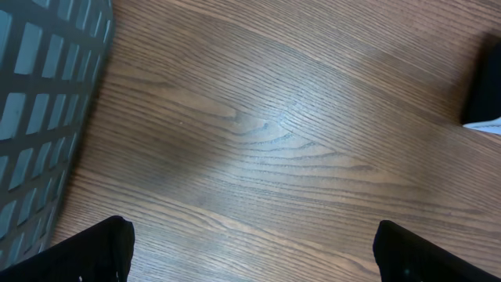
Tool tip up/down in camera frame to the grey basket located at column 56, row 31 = up
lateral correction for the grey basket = left
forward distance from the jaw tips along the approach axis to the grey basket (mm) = 88
